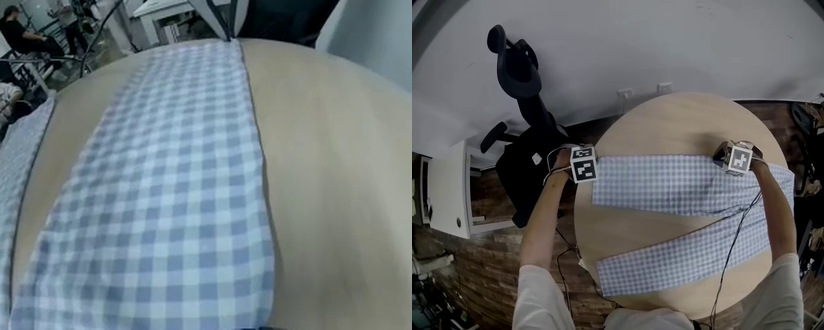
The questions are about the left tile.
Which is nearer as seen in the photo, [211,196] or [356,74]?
[211,196]

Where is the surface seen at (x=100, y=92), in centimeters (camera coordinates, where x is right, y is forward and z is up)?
(-18.7, 37.9, 13.3)

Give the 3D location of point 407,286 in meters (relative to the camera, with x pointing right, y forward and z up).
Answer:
(0.130, 0.079, -0.072)

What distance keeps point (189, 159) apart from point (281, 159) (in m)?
0.09

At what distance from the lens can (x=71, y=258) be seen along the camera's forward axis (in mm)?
167

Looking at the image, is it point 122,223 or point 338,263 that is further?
point 122,223

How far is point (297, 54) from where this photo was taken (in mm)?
312

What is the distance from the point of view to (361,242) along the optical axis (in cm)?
10.9

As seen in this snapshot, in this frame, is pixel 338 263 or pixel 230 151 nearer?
pixel 338 263

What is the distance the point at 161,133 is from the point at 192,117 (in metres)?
0.04

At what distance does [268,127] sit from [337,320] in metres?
0.18

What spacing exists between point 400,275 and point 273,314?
9.3cm

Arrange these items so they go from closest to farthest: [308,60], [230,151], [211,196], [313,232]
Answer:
[313,232] → [211,196] → [230,151] → [308,60]

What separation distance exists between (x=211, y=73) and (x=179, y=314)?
300 mm

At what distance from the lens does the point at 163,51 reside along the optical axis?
1.426ft

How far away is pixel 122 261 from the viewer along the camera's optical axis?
0.15 m

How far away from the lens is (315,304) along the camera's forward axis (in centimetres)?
9.3

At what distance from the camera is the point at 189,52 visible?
39.3 centimetres

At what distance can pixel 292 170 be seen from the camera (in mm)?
164

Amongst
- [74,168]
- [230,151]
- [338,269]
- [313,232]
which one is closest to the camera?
[338,269]

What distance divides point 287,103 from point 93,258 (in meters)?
0.24

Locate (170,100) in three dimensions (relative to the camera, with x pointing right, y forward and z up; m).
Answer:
(-0.046, 0.282, 0.082)

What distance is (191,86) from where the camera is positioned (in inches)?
11.67
